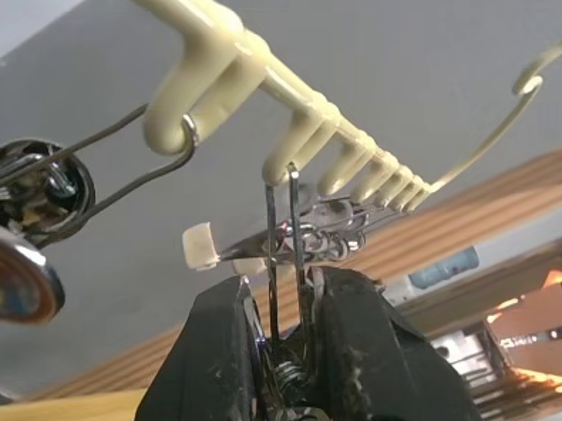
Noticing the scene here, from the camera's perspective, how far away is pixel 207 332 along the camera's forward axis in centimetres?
8.0

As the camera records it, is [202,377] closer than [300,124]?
Yes

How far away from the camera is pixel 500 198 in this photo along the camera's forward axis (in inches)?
23.31

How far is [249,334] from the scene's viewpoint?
0.085 m

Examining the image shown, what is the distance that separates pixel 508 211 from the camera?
58.7cm

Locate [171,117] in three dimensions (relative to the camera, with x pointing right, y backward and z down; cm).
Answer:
(-1.8, -9.4, -1.6)

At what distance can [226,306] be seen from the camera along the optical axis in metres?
0.088

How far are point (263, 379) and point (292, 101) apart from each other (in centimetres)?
4.8

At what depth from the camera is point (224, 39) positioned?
88 millimetres

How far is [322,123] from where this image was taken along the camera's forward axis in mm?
106

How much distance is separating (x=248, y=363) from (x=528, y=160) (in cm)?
58.7

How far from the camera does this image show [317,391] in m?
0.083

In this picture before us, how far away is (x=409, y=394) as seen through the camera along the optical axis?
6.4cm

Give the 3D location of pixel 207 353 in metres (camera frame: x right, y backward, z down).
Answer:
(-0.010, -0.074, 0.019)

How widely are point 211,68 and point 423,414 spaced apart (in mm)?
58

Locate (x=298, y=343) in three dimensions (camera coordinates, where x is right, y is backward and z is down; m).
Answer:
(0.003, -0.089, 0.021)

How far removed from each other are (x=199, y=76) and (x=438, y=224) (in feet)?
1.758

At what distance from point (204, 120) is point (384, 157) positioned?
0.241 ft

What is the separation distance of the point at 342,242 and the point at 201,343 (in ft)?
0.201
